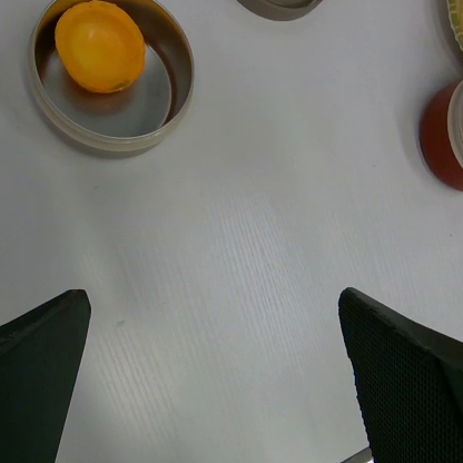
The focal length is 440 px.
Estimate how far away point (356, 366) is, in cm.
13.3
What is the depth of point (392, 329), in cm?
10.5
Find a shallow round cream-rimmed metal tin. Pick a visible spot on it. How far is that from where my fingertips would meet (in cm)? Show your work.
Where the fingertips would meet: at (209, 300), depth ≈ 14.9 cm
Shallow round cream-rimmed metal tin: at (120, 124), depth ≈ 34.0 cm
Ahead = object depth - fingertip depth = 34.0 - 14.9 = 19.1 cm
Right of the fingertips ≈ -6.9 cm
Down from the fingertips ≈ -11.3 cm
Straight-line distance = √(ahead² + right² + down²) = √(19.1² + (-6.9)² + (-11.3)²) = 23.2 cm
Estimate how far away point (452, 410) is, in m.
0.08
